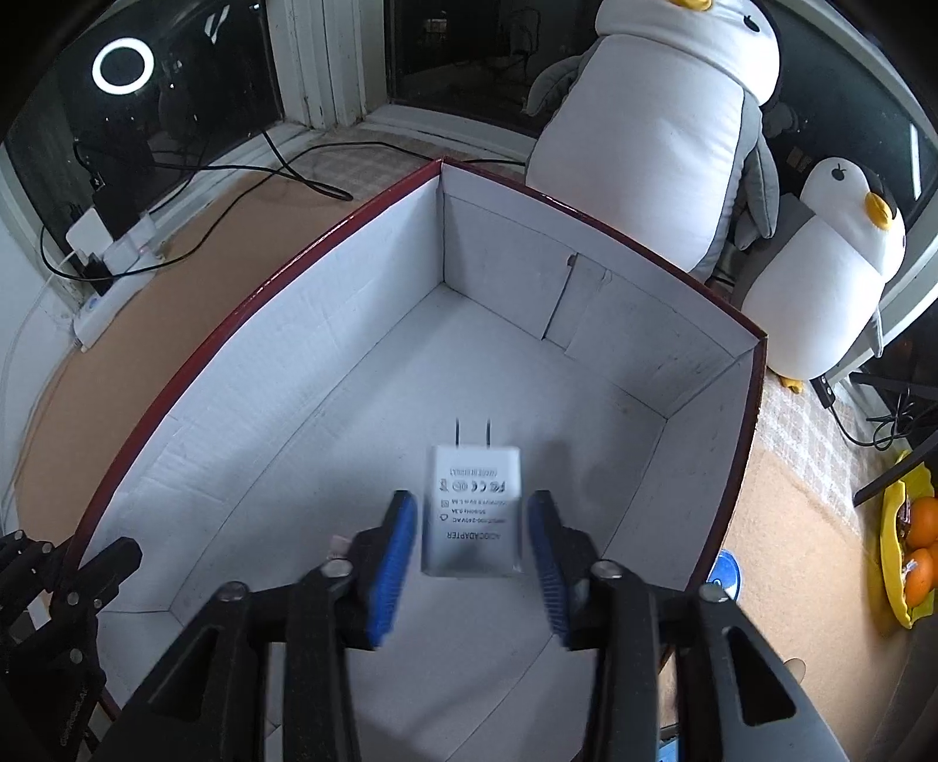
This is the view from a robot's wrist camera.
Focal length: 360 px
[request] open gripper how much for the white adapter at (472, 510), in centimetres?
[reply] 3.1 centimetres
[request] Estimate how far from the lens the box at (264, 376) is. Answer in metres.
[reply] 0.148 metres
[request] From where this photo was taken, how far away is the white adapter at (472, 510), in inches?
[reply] 4.3 inches
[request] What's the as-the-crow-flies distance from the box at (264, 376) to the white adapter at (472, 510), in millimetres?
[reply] 114 millimetres
